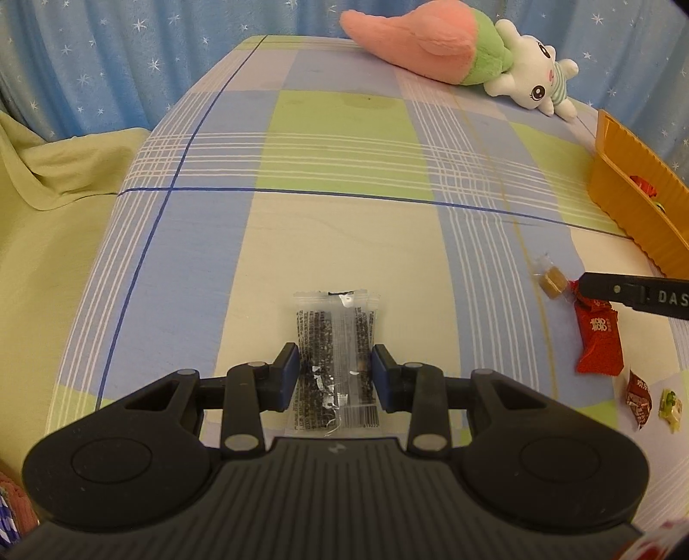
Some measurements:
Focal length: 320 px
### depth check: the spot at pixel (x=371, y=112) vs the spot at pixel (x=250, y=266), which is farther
The spot at pixel (x=371, y=112) is more distant.

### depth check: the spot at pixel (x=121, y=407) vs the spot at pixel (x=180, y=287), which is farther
The spot at pixel (x=180, y=287) is more distant.

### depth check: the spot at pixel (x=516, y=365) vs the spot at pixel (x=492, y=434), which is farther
The spot at pixel (x=516, y=365) is more distant.

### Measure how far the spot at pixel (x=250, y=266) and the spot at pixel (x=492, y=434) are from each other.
Roughly 18.4 centimetres in a straight line.

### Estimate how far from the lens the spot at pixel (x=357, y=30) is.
Maybe 38.1 centimetres.

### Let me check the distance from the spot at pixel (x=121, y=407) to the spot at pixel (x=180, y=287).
About 14.6 centimetres, straight-line.

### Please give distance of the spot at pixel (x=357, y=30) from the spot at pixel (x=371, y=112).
About 19.5 centimetres, straight-line.

